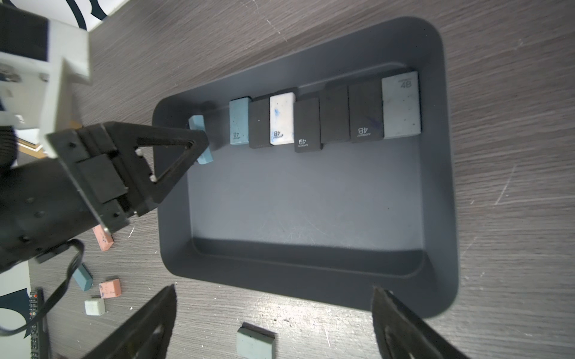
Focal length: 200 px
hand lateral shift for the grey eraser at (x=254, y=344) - left: 1.1 inches
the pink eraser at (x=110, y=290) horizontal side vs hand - left
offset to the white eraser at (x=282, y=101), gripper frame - right: 0.1 inches / up: 2.5 inches / forward: 5.8 inches
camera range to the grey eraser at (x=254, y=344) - 8.8 inches
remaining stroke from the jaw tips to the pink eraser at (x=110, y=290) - 6.3 inches
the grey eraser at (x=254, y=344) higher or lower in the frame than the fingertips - lower
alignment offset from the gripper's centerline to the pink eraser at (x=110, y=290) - left: 11.1 inches / down: 8.6 inches
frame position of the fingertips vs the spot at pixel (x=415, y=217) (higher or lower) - lower
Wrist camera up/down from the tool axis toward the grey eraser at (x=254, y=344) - down
